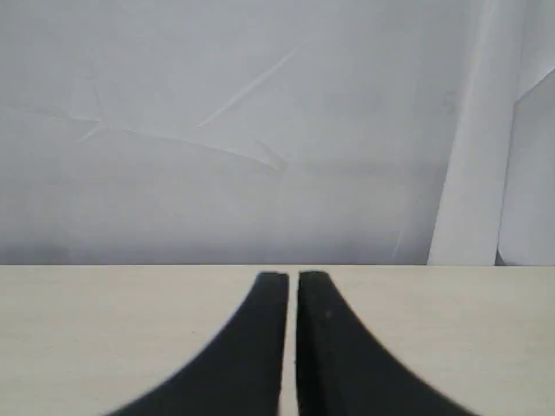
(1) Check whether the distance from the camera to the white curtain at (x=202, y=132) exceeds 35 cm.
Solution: Yes
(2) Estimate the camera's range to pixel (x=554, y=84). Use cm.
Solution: Its depth is about 59.5 cm.
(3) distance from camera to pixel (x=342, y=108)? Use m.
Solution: Roughly 0.655 m.
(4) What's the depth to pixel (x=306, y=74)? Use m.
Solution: Its depth is about 0.644 m.
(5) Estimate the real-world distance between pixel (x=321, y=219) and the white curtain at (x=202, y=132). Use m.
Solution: Around 0.196 m, point to point.
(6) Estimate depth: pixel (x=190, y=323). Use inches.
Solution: 21.4 in.
